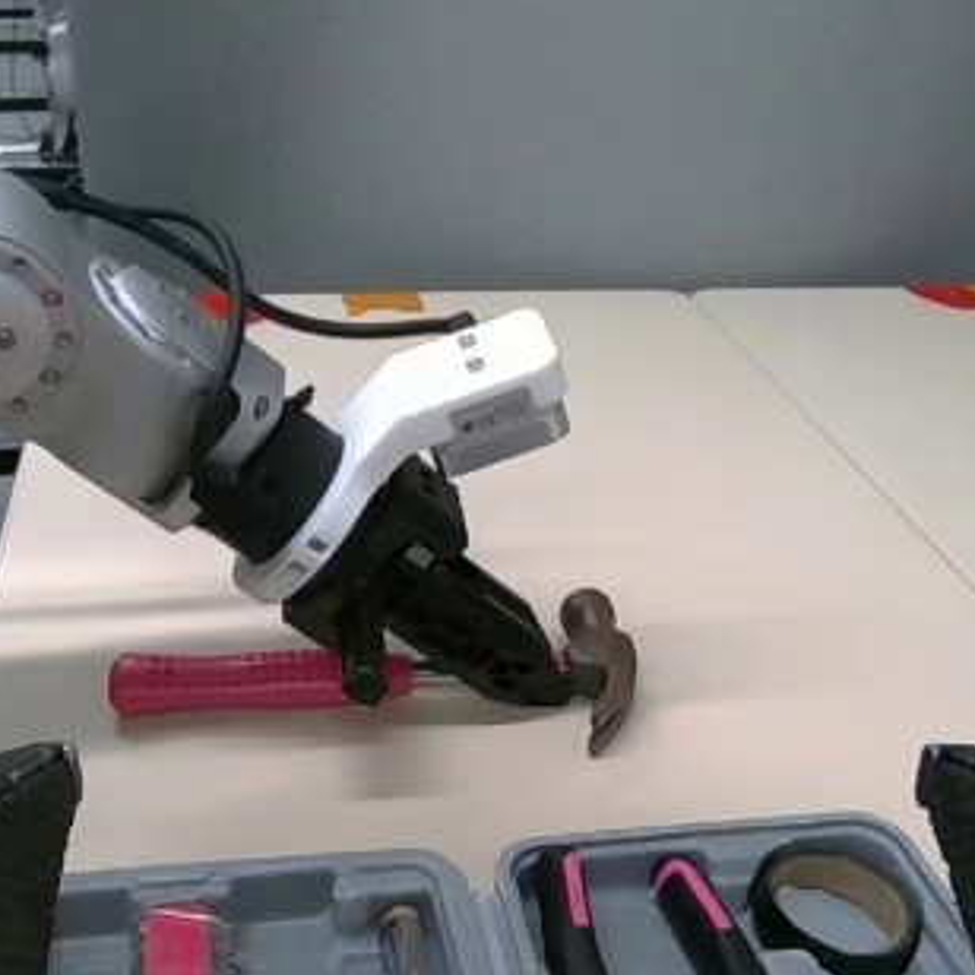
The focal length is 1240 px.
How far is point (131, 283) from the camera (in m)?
0.333
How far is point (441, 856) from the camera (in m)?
0.329
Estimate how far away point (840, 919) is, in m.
0.326
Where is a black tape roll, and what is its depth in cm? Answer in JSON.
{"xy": [796, 865], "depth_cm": 33.6}
